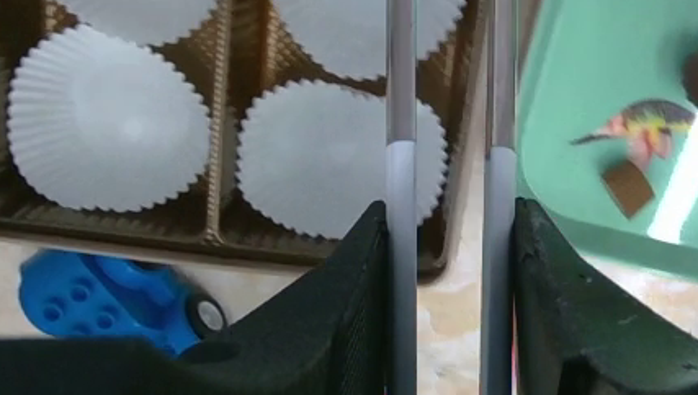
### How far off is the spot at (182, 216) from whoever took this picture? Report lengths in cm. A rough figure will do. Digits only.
31

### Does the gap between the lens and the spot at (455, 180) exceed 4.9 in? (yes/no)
yes

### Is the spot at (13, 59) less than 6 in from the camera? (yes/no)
no

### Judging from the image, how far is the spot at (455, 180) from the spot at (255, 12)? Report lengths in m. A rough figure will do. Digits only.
0.10

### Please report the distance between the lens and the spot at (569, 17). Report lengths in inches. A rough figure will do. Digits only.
11

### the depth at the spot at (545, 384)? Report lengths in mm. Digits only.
92

